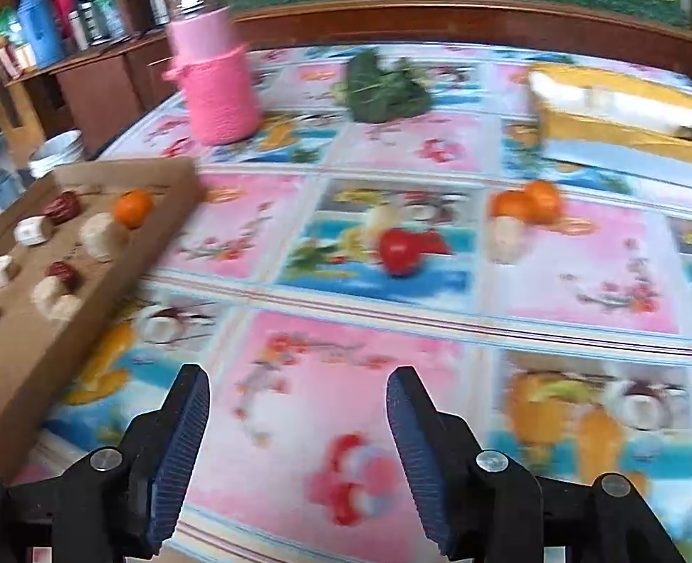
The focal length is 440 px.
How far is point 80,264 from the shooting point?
1.028 feet

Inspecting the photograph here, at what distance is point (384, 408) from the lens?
0.699 feet

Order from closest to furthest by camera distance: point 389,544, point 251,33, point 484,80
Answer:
point 389,544 < point 484,80 < point 251,33

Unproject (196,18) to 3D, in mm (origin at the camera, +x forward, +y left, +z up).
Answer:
(347, 138, 252)

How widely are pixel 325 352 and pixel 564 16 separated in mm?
1293

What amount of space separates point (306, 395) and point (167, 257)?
0.169 m

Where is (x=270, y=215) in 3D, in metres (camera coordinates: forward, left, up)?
(0.341, 0.059, 0.052)

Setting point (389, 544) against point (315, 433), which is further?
point (315, 433)

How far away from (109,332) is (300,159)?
9.22 inches

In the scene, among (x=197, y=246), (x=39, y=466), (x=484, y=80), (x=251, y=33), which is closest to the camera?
(x=39, y=466)

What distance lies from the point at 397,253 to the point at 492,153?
0.181 meters

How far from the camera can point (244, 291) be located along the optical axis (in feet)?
0.928

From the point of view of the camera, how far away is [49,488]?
0.064 meters

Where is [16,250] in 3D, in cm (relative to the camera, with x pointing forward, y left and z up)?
(34.5, 32.6, 2.8)

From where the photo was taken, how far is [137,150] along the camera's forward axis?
47.8cm

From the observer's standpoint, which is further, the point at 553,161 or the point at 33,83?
the point at 33,83

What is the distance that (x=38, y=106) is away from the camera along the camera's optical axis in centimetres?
164.8

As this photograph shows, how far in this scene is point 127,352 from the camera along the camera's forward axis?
252 mm

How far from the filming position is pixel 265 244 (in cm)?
31.7

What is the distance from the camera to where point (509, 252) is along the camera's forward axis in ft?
0.883

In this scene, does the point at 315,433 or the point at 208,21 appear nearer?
the point at 315,433

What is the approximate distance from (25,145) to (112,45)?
0.977 metres

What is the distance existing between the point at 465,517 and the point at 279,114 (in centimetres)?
49.6
